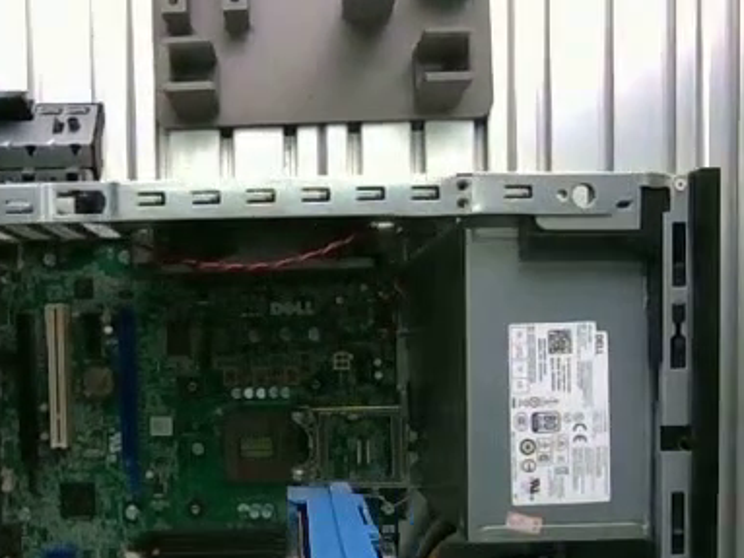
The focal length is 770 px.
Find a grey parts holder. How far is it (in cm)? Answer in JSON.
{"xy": [300, 10], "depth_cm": 46.7}
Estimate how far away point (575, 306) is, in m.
0.32
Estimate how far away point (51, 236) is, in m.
0.42
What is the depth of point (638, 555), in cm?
33.5
